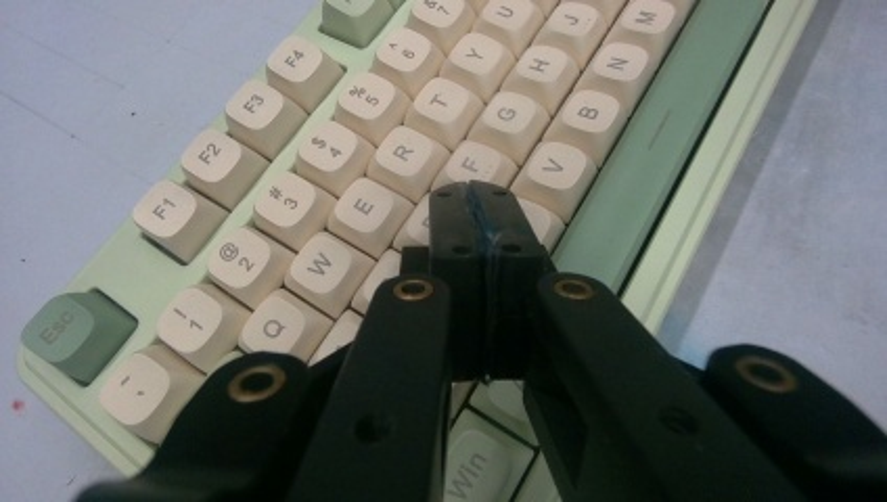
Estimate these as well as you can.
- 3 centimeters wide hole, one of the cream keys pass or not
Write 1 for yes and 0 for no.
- 1
